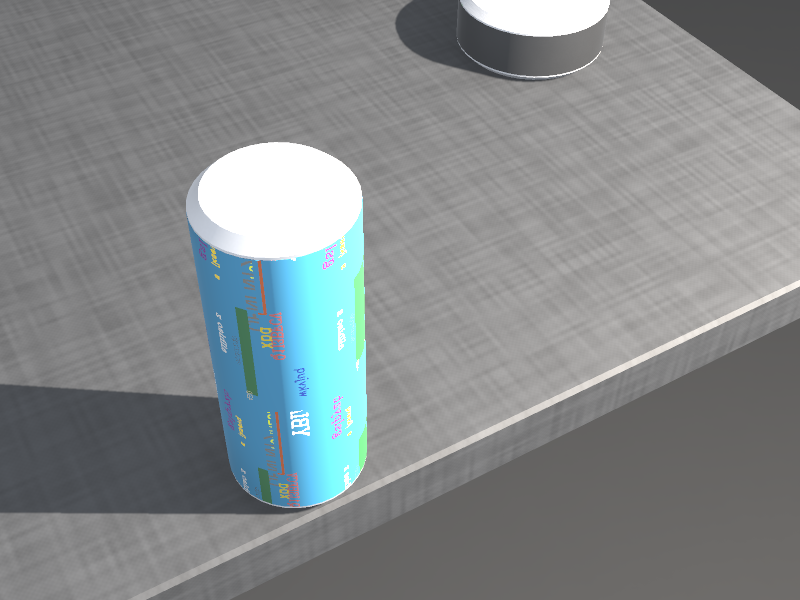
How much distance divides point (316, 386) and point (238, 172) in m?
0.074

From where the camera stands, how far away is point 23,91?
58.5cm

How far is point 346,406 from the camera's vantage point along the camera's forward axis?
0.366 meters

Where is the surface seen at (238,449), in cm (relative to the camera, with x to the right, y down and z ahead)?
(-5.8, 5.3, 38.0)

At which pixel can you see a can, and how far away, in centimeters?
[284, 317], 32.1 centimeters

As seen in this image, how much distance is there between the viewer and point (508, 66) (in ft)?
1.939

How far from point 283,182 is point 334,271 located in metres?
0.031

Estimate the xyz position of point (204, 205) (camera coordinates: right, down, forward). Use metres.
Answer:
(-0.057, -0.028, 0.313)

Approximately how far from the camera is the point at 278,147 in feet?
1.093

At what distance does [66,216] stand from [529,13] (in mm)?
267

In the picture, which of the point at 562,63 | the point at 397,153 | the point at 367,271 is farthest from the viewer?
the point at 562,63

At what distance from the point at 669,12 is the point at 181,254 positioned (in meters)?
2.145

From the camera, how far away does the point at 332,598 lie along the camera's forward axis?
4.528ft

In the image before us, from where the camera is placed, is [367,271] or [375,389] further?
[367,271]

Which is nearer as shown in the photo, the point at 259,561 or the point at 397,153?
the point at 259,561

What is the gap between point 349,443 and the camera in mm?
382

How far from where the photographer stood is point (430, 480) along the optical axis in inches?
16.68

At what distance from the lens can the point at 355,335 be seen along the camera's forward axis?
1.143ft
